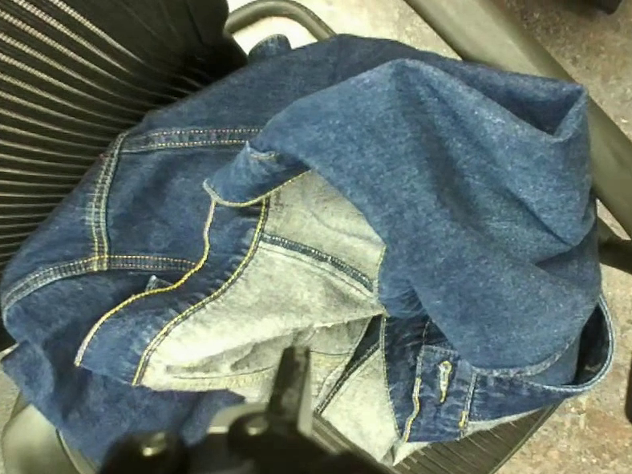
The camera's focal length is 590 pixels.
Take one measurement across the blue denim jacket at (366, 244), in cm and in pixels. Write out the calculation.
Actual size ≈ 38.0 cm
Endpoints: (6, 269), (595, 229)
Size in the image = sqrt((595 - 6)^2 + (269 - 229)^2) = 590 px
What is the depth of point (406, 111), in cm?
27.3
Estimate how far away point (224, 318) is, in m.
0.364
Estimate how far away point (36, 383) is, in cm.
40.5
